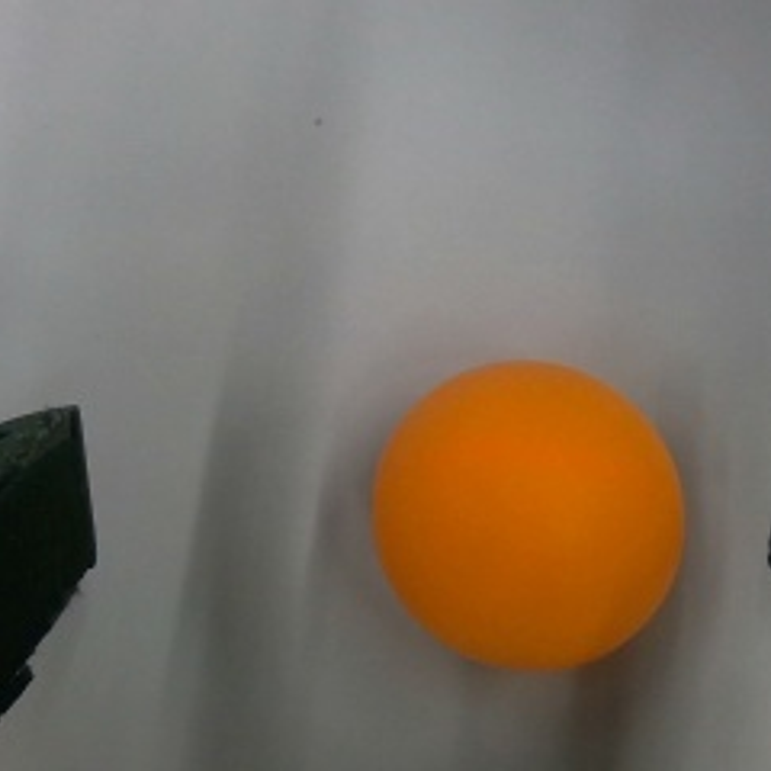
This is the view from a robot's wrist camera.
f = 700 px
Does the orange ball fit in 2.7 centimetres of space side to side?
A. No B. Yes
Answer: A
